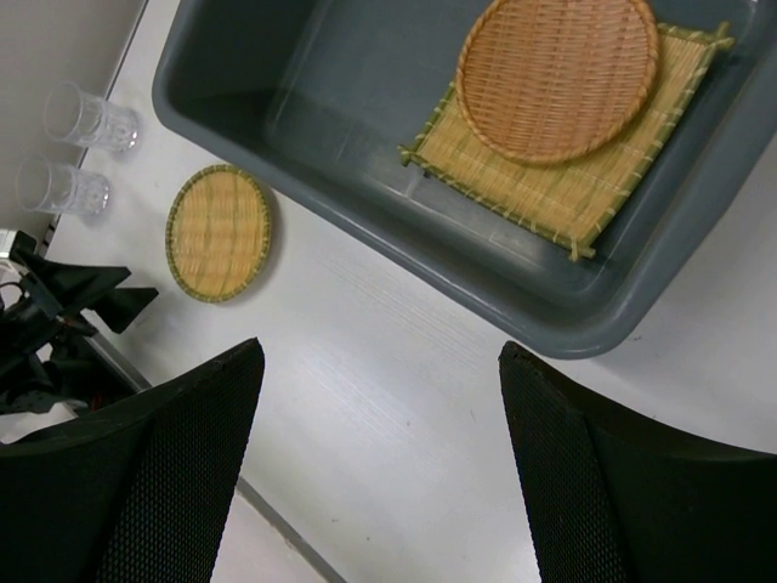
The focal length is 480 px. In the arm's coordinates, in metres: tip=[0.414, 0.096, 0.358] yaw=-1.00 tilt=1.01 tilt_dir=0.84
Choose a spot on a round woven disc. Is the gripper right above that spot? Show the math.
Round woven disc: pixel (554, 73)
Spot straight below the gripper: (535, 335)
Gap right in the picture: about 0.028 m
Gap up in the picture: about 0.240 m
Picture right, in the arm's axes = (cos(yaw), sin(yaw)) = (cos(-1.00), sin(-1.00)) = (0.540, -0.841)
Picture up, in the arm's axes = (-sin(yaw), cos(yaw)) = (0.841, 0.540)
Move = gap right * picture right + gap up * picture up = 0.028 * (0.540, -0.841) + 0.240 * (0.841, 0.540) = (0.217, 0.106) m
Goal = tip + move = (0.414, 0.096) + (0.217, 0.106) = (0.631, 0.202) m
Distance to move = sqrt(0.217^2 + 0.106^2) = 0.242 m
Lined up (within 0.02 m)? 0.242 >= 0.02, so no
